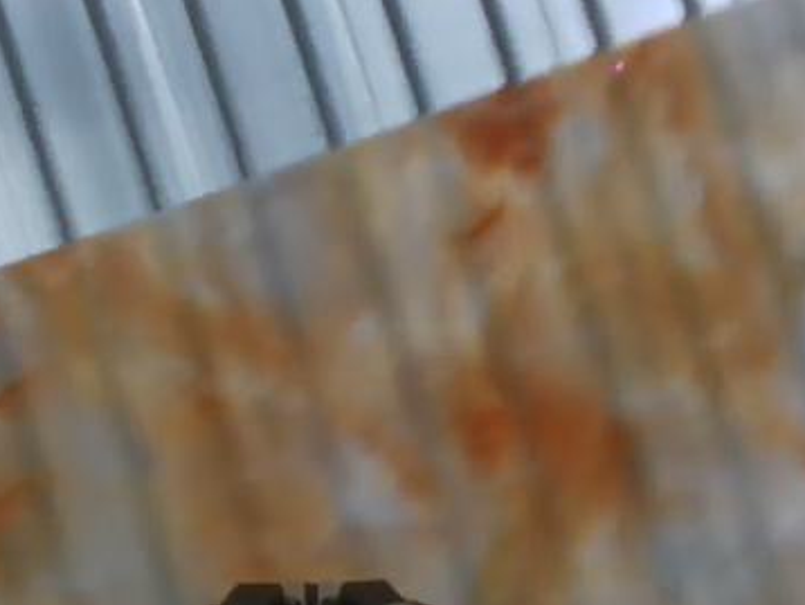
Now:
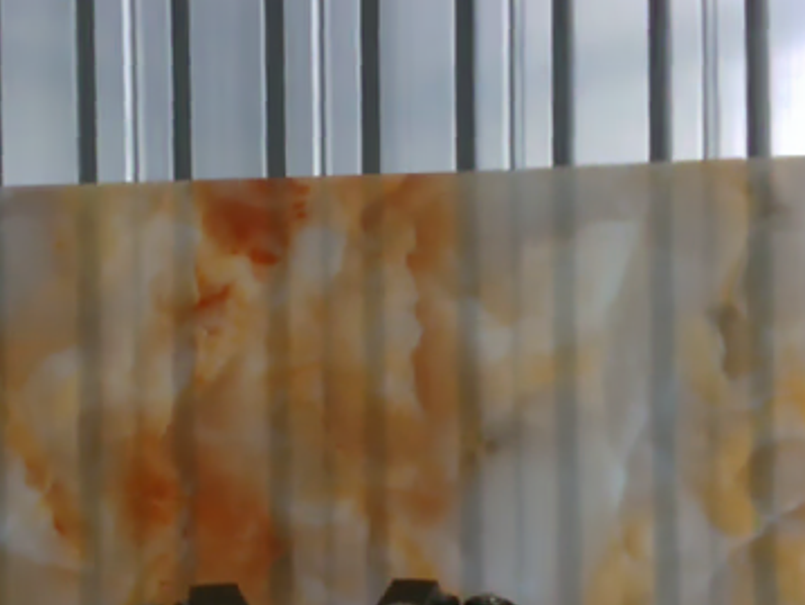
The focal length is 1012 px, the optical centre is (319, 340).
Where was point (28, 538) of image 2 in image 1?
[385, 505]
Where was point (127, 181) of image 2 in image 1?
[371, 132]
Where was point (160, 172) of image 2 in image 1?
[400, 114]
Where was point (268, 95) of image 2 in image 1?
[481, 8]
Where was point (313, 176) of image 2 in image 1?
[548, 69]
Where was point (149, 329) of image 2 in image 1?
[437, 267]
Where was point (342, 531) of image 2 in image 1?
[688, 403]
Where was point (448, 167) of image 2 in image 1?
[674, 20]
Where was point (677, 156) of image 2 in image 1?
out of view
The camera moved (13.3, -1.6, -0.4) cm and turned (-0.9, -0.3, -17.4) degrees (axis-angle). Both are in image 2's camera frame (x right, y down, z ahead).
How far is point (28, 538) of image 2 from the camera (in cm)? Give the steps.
Same point in image 1: (385, 505)
Lens distortion: small
Without the rotation = (385, 505) rotated by (0.9, 0.3, 17.4) degrees = (340, 502)
Parallax in x = 340 - 28 = 312 px
Pixels from centre = 340 - 319 = 21 px
Depth = (focal length * move right - pixels from centre * move ahead) / parallax = (1012 * 13.3 - 21 * (-0.4)) / 312 = (13459.6 - (-8.4)) / 312 = 13468 / 312 = 43.2 cm
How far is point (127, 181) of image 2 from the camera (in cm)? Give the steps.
Same point in image 1: (371, 132)
Lens distortion: small
Without the rotation = (371, 132) rotated by (0.9, 0.3, 17.4) degrees = (439, 142)
Parallax in x = 439 - 127 = 312 px
Pixels from centre = 439 - 319 = 120 px
Depth = (focal length * move right - pixels from centre * move ahead) / parallax = (1012 * 13.3 - 120 * (-0.4)) / 312 = (13459.6 - (-48)) / 312 = 13507.6 / 312 = 43.3 cm
